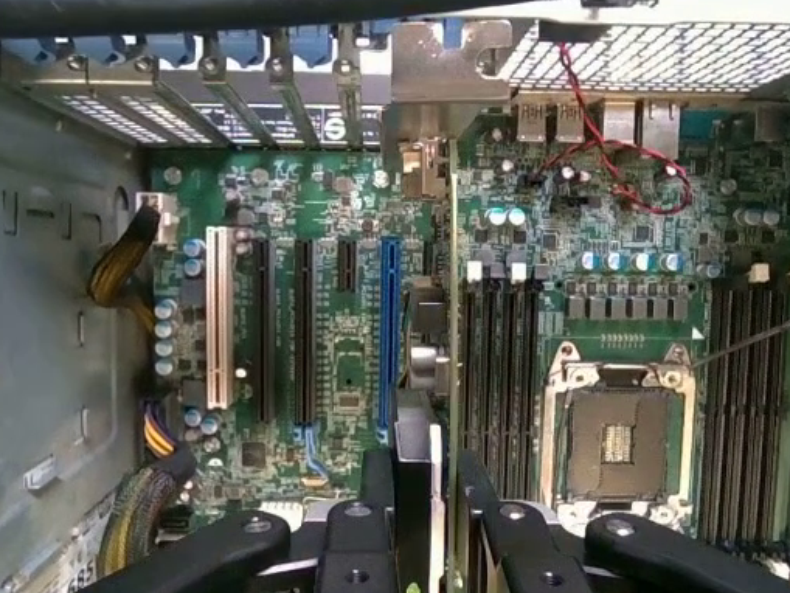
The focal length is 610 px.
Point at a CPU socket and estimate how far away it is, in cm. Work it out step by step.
Location: (618, 418)
Endpoints: (543, 437), (693, 441)
Apparent size = √((693 - 543)² + (441 - 437)²) = 150 px
True size ≈ 7.7 cm
Distance from the camera = focal length · true size / apparent size = 610 · 7.7 / 150 = 31.3 cm
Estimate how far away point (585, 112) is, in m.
0.27
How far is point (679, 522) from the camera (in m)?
0.31
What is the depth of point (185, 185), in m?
0.30
